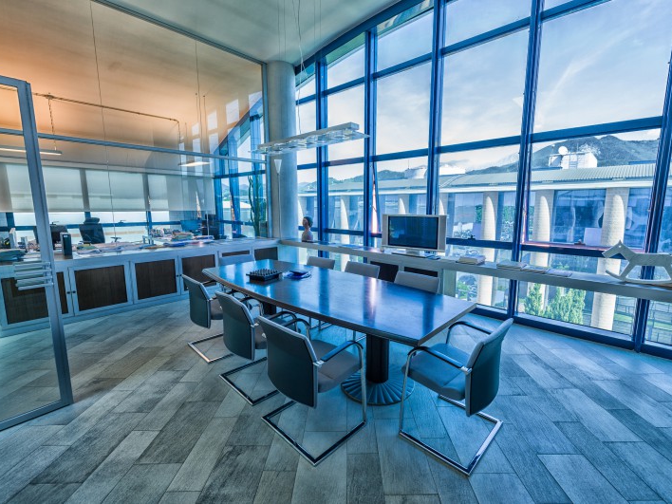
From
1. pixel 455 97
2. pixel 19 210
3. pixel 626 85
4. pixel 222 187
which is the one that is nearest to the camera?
pixel 19 210

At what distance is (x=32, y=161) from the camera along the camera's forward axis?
222 cm

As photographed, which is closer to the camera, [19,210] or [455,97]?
[19,210]

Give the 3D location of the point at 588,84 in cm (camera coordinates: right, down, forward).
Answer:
(271, -180, 327)

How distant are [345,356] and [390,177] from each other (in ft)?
11.5

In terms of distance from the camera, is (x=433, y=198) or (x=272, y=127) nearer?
(x=433, y=198)

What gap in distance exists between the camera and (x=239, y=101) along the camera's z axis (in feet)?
18.7

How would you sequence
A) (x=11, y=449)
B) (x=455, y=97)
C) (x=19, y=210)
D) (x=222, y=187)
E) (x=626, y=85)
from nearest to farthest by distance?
(x=11, y=449) → (x=19, y=210) → (x=626, y=85) → (x=455, y=97) → (x=222, y=187)

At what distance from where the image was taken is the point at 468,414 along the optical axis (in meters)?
1.68

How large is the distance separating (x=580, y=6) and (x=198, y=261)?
589cm

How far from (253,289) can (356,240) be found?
3064 mm

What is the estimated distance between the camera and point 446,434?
208 cm

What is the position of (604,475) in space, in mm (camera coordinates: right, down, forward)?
(1549, 1289, 1752)

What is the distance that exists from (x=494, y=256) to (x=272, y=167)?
4.35 metres

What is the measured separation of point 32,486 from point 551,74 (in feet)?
18.4

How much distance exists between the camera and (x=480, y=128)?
3.99 metres

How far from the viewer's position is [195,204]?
532 cm

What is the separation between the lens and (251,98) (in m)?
5.87

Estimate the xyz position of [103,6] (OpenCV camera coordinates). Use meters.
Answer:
(-3.14, -3.32, 4.11)

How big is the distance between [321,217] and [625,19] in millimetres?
4730

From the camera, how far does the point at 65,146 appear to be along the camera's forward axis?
4091 mm

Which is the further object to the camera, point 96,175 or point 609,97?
point 96,175

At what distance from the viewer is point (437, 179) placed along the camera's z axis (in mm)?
4434
